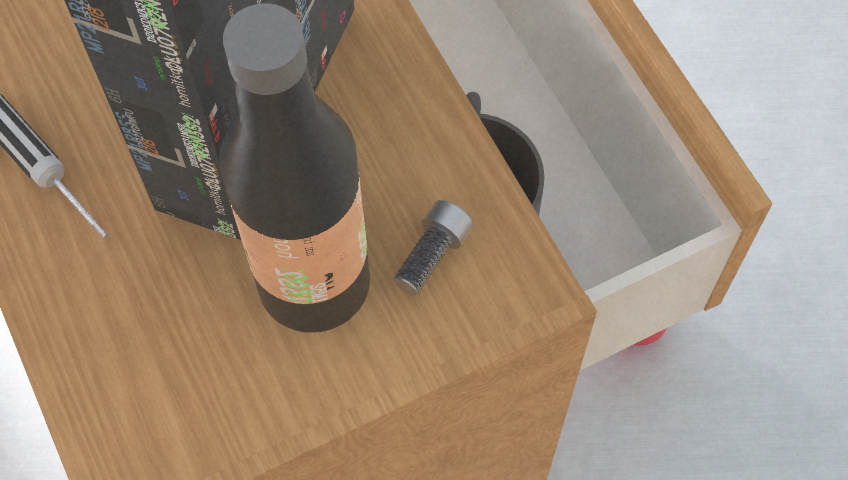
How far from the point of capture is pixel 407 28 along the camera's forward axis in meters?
0.774

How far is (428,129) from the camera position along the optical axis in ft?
2.446

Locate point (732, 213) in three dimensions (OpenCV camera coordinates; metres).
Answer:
(0.177, -0.015, 0.765)

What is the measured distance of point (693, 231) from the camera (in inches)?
31.88

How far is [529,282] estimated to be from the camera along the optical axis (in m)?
0.706

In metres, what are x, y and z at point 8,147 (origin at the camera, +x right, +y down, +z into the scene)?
(-0.227, -0.051, 0.727)

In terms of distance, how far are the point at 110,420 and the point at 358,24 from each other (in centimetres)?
26.8

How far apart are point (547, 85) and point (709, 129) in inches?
8.07

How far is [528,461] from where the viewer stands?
3.038 feet

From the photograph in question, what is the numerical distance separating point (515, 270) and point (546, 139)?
23.6 centimetres

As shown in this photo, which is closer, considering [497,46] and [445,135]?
[445,135]

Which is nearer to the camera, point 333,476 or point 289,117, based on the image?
point 289,117

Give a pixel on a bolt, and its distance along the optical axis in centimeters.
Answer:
(433, 244), 69.4 centimeters

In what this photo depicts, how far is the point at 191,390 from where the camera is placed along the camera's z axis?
0.682m

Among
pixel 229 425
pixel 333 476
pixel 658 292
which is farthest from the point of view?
pixel 658 292

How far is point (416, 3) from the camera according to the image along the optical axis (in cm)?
97.4

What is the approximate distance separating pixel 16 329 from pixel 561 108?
415mm

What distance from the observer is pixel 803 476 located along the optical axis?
1170 mm
